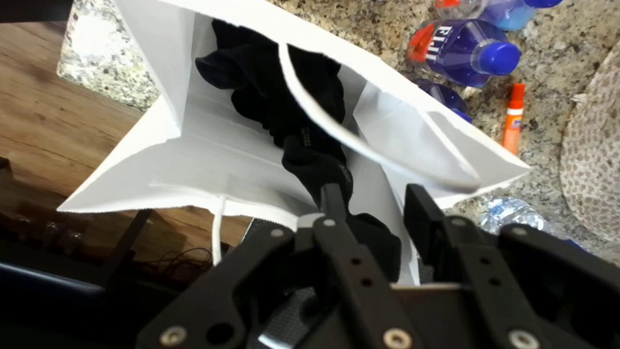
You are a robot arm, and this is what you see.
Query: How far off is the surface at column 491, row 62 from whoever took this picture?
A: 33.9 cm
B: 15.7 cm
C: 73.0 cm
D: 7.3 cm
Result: A
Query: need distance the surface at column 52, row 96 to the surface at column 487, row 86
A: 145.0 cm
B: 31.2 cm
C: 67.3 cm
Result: A
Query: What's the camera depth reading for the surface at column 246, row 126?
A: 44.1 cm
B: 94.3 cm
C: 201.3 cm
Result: A
